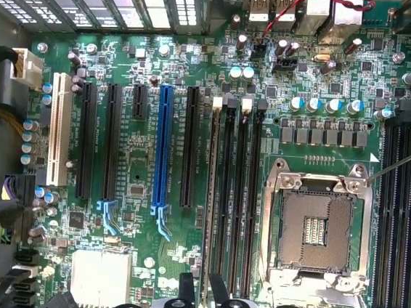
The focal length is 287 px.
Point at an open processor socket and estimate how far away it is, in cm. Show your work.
Pixel: (313, 226)
Endpoints: (261, 230), (369, 237)
Span in the image = √((369 − 261)² + (237 − 230)²) = 108 px
Physical span ≈ 7.8 cm
Distance from the camera = focal length × physical span ÷ span in the image = 287 × 7.8 ÷ 108 = 20.7 cm
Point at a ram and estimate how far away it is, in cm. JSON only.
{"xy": [208, 215], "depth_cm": 21.6}
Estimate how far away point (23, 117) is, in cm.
23.2
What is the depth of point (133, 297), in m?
0.224
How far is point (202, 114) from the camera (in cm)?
22.0
